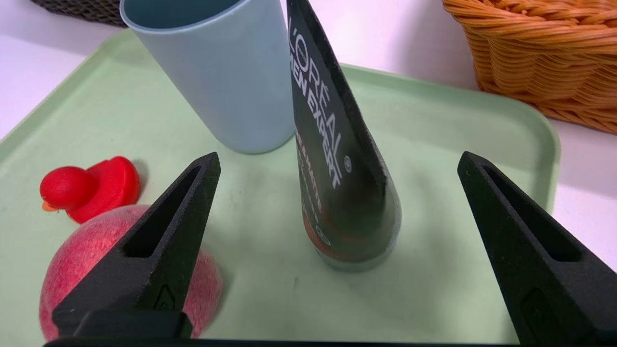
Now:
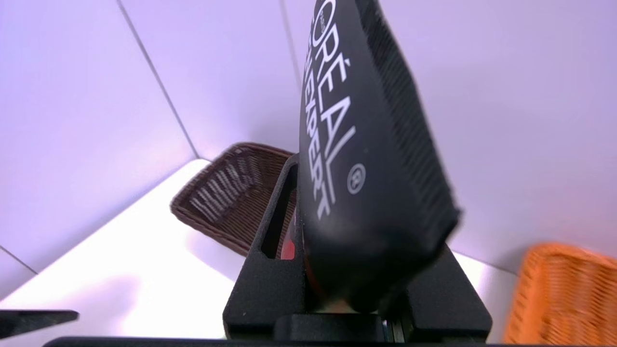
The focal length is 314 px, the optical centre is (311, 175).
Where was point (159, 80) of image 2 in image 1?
out of view
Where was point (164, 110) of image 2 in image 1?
out of view
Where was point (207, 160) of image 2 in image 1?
out of view
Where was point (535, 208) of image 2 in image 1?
out of view
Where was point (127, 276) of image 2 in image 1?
out of view
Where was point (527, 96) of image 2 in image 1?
out of view
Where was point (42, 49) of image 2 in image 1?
out of view
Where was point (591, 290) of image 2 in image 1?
out of view
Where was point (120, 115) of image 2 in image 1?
out of view
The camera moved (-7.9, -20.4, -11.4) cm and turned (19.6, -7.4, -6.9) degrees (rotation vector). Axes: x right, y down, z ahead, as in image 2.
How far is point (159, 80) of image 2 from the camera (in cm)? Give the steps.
Match in image 1: out of view, so can't triangulate
Depth ≈ 68.1 cm
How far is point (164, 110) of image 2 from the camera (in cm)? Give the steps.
Match in image 1: out of view, so can't triangulate
Depth ≈ 71.4 cm
